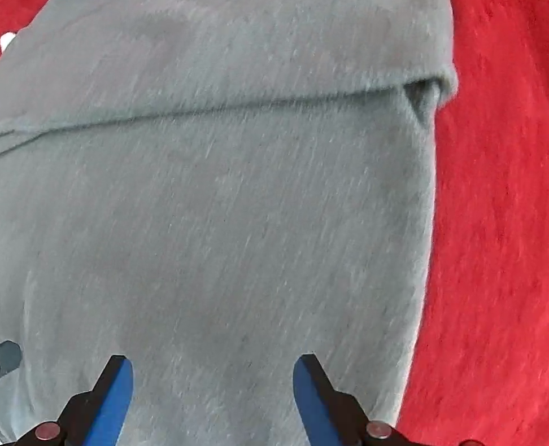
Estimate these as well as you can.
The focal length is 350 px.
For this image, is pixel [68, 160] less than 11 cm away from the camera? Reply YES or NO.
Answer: NO
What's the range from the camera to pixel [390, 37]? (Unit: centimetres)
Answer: 15.2
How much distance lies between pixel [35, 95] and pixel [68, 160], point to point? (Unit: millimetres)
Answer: 95
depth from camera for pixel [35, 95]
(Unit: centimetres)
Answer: 22.2
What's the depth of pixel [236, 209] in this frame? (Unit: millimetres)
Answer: 155
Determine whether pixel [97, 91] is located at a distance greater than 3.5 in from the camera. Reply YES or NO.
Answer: YES
